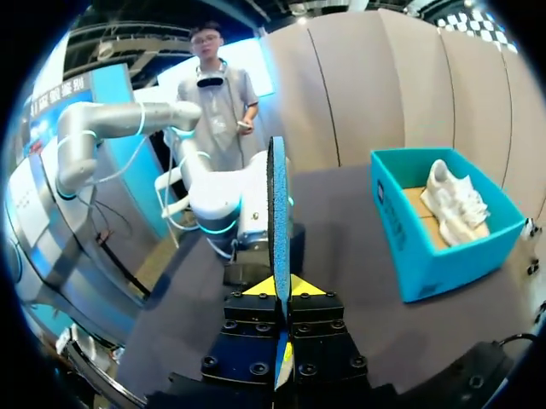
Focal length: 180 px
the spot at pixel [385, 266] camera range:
12.4 in
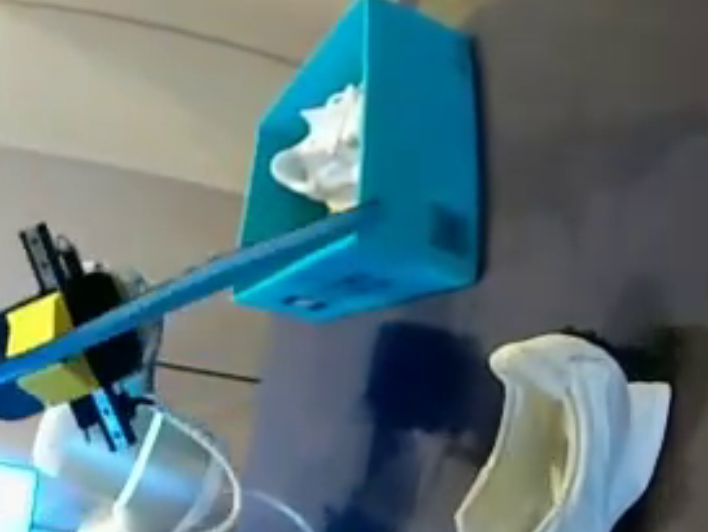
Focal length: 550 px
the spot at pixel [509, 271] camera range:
19.3 in
